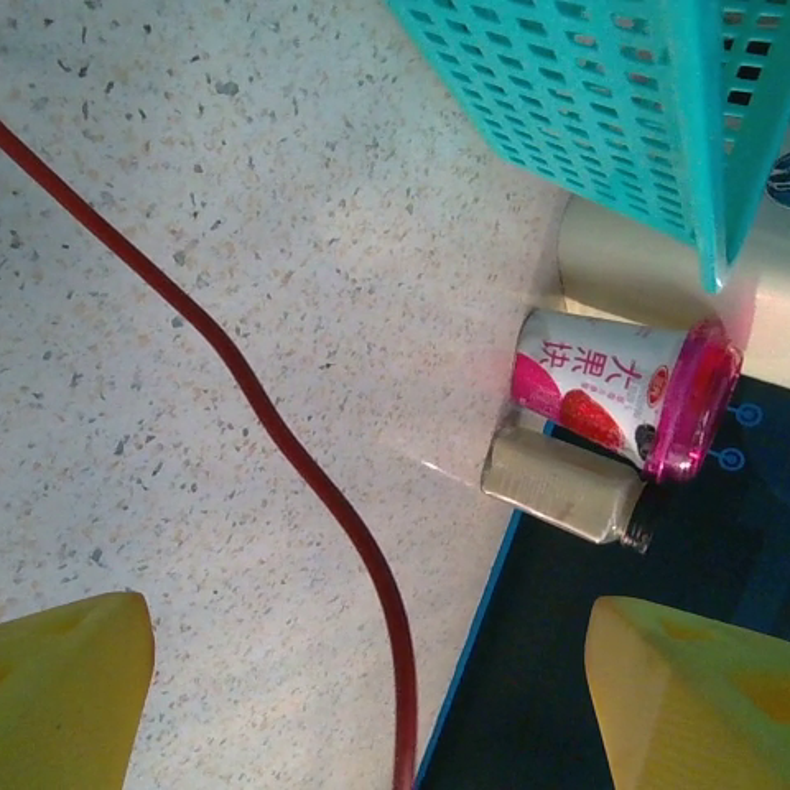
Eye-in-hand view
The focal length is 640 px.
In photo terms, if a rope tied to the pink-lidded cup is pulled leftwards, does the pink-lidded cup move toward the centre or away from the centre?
Toward the centre
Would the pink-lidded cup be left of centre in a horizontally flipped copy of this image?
Yes
